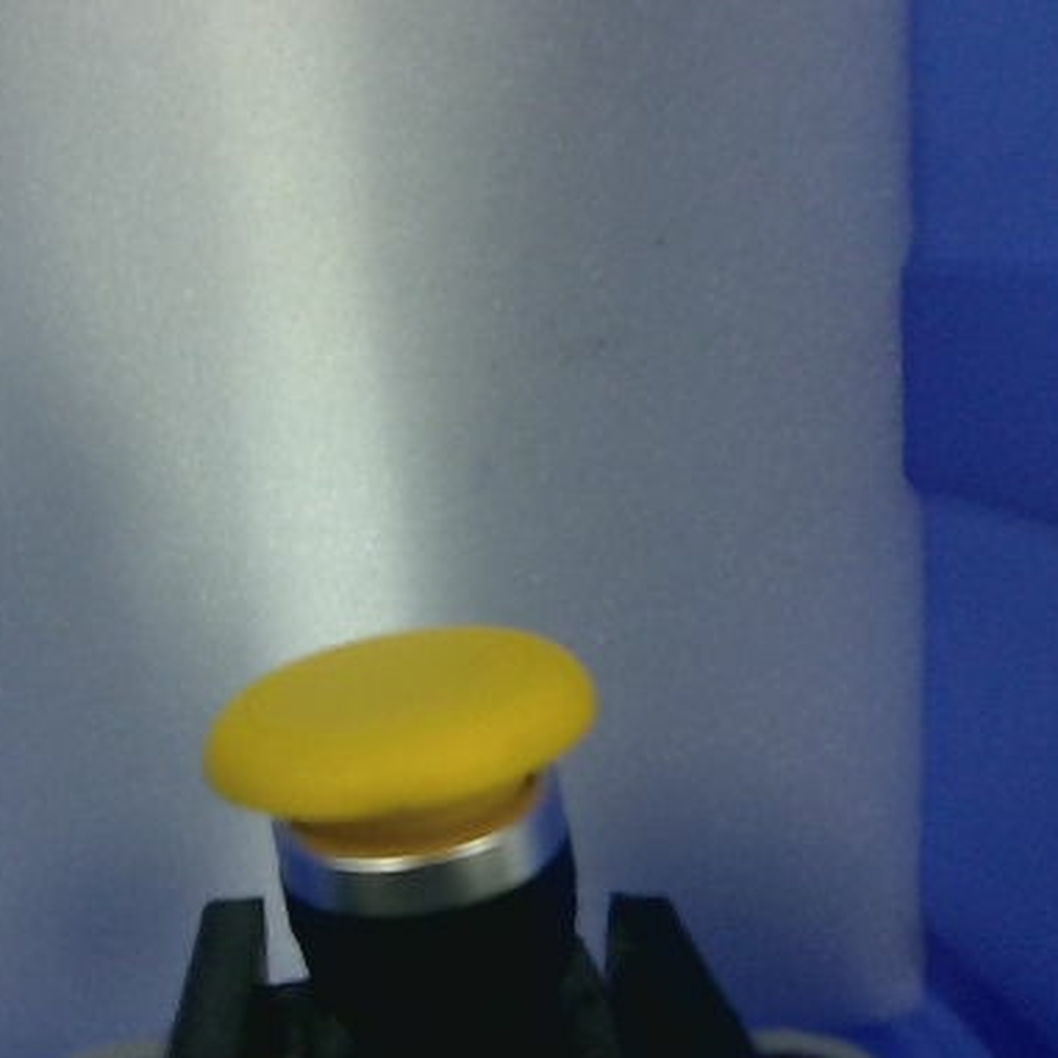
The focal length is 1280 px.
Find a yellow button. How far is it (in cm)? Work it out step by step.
Location: (406, 726)
Endpoints: (207, 747), (593, 708)
Apparent size = sqrt((593 - 207)^2 + (747 - 708)^2) = 388 px
Physical size ≈ 4.1 cm
Distance from the camera = focal length * physical size / apparent size = 1280 * 4.1 / 388 = 13.5 cm
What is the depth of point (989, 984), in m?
0.19
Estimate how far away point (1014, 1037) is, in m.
0.19
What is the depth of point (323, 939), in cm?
12.9
